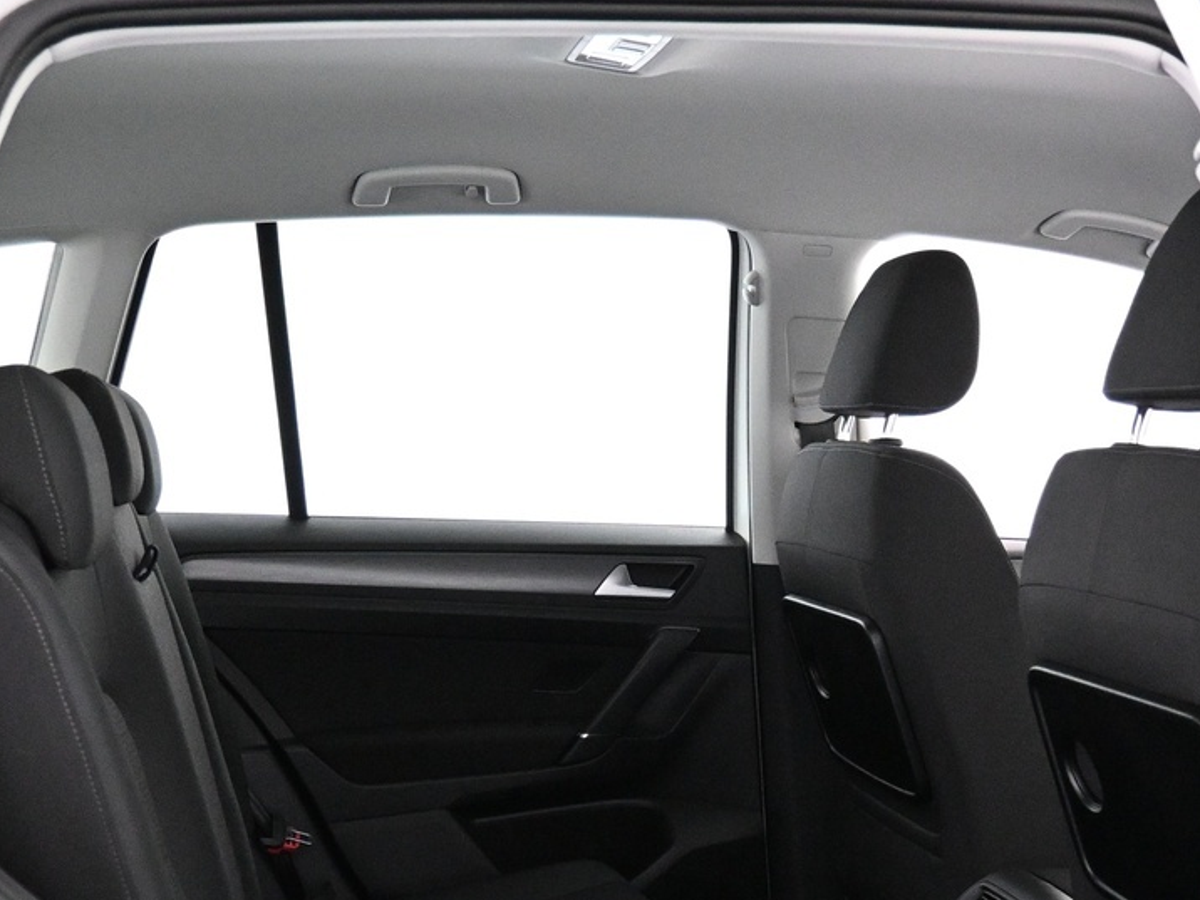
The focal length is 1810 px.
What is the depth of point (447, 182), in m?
2.179
